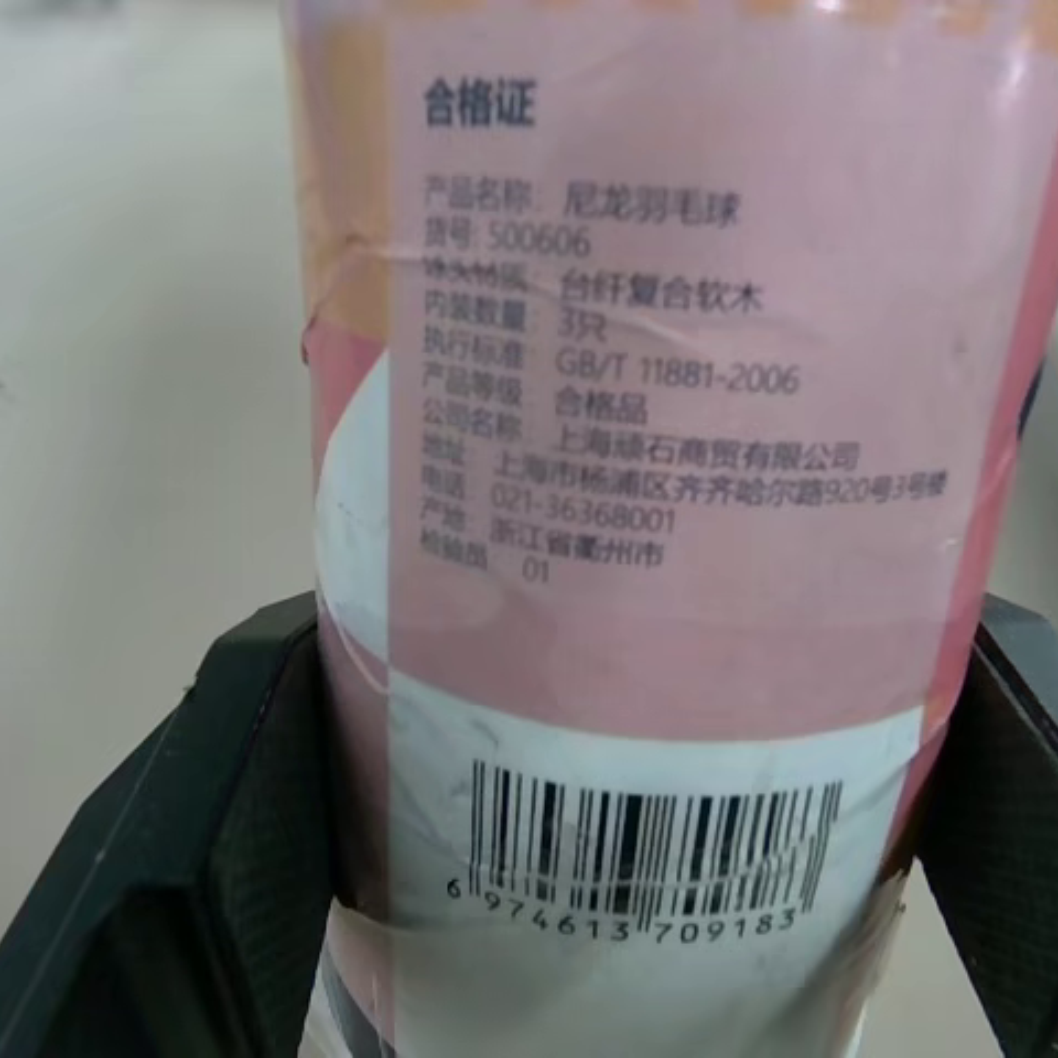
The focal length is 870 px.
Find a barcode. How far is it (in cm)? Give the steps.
Position in the image: (649, 858)
Opposite edges: (470, 839), (825, 858)
Span in pixels = sqrt((825 - 470)**2 + (858 - 839)**2) = 356 px
True span ~ 2.6 cm
Depth = focal length * true span / span in pixels = 870 * 2.6 / 356 = 6.4 cm
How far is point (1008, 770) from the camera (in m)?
0.066
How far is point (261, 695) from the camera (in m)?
0.068
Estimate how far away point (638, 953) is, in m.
0.063
